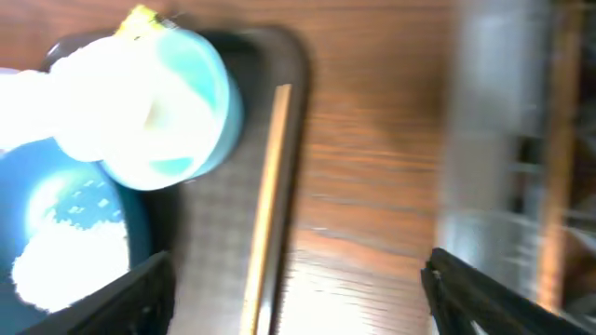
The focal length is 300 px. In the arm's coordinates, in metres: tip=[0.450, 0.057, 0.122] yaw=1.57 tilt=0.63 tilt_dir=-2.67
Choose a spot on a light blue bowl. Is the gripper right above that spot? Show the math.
Light blue bowl: at (201, 111)
Where the gripper would land: (352, 236)
Offset right in the image: about -0.105 m
Offset up in the image: about 0.091 m
Image right, in the arm's axes = (cos(yaw), sin(yaw)) = (cos(1.57), sin(1.57)) = (0.001, 1.000)
Image up, in the arm's axes = (-sin(yaw), cos(yaw)) = (-1.000, 0.001)
Move = offset right * image right + offset up * image up = -0.105 * (0.001, 1.000) + 0.091 * (-1.000, 0.001) = (-0.091, -0.105) m
Target = tip + move = (0.450, 0.057) + (-0.091, -0.105) = (0.359, -0.048) m
Distance to move = sqrt((-0.091)^2 + (-0.105)^2) = 0.139 m
Lined up (within 0.02 m)? 0.139 >= 0.02, so no
